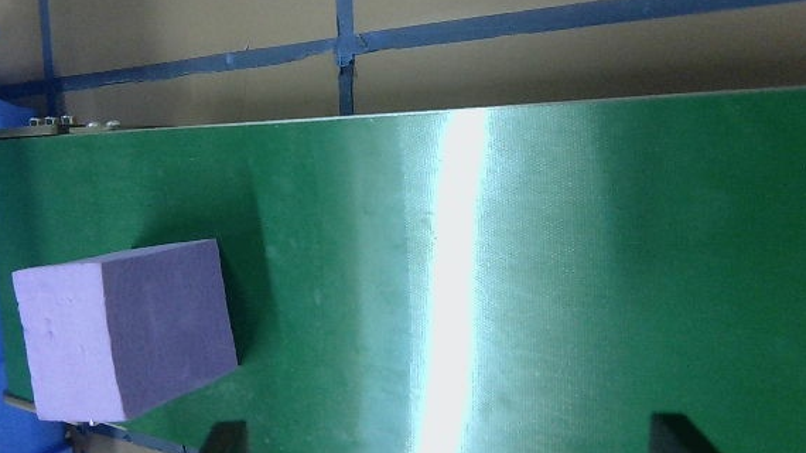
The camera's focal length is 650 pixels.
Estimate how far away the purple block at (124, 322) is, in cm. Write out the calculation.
Real span ≈ 6.2 cm
Edges: (113, 254), (141, 415)
Span in the image = √((141 - 113)² + (415 - 254)²) = 163 px
Depth = focal length · real span / span in the image = 650 · 6.2 / 163 = 24.7 cm
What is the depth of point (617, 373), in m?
0.211
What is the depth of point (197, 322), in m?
0.273
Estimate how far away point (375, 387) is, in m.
0.255
